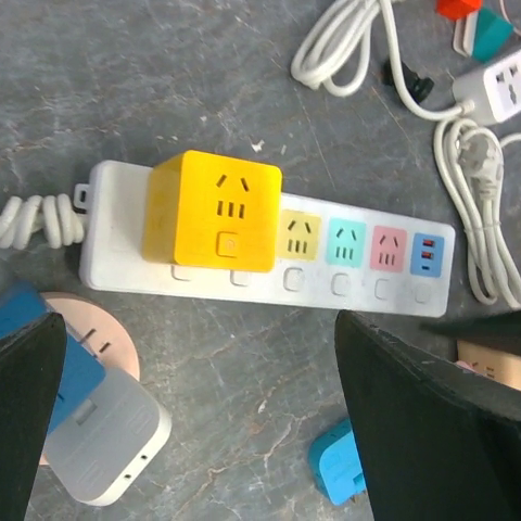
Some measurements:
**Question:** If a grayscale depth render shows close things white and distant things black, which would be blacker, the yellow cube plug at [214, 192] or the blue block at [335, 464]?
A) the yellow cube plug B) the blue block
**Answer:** B) the blue block

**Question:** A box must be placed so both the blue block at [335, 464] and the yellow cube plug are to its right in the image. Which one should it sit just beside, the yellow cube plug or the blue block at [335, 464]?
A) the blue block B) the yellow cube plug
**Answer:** B) the yellow cube plug

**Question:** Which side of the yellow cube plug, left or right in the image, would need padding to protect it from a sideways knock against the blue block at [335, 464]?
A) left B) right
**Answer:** B) right

